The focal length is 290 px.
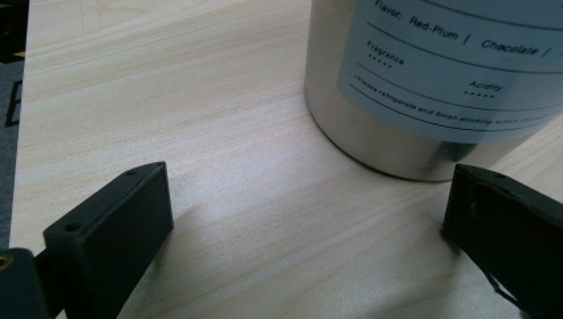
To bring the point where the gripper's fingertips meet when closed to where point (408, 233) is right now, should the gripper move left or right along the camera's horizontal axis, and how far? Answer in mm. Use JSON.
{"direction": "right", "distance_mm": 35}

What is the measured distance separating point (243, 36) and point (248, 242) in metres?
0.112

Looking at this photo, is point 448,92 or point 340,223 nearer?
point 448,92

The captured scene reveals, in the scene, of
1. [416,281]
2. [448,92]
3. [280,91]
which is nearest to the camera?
[448,92]

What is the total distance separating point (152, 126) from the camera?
12.6cm

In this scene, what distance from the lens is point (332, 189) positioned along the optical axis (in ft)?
0.363

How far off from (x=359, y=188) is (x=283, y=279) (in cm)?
4.4

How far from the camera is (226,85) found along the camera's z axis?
5.44 inches

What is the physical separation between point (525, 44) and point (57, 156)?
156 millimetres

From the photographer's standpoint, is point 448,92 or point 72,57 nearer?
point 448,92

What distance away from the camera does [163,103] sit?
0.435 feet

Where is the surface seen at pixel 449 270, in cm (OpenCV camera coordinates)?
(5.6, 3.7, 9.6)

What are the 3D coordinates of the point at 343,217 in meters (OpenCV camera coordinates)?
(0.022, 0.021, 0.105)

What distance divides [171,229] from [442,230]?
0.315 feet

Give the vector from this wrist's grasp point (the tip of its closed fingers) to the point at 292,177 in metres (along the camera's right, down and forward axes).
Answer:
(-0.005, -0.001, 0.000)

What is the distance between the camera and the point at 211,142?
0.122m

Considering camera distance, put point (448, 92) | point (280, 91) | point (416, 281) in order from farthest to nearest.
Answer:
point (280, 91), point (416, 281), point (448, 92)

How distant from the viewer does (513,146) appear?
93 mm

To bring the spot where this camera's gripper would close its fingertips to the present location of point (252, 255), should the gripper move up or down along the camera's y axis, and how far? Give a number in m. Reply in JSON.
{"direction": "down", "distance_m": 0.025}

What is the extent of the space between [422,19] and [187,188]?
0.304ft

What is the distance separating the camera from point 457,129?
0.083 m

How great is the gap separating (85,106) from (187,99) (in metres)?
0.047

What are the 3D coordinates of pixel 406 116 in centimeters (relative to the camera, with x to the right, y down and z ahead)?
(3.7, -1.3, 8.5)

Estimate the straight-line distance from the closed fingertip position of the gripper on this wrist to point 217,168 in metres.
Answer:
0.036

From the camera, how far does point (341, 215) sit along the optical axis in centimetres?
10.5

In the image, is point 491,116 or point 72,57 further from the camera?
point 72,57

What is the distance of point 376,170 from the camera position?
115 mm
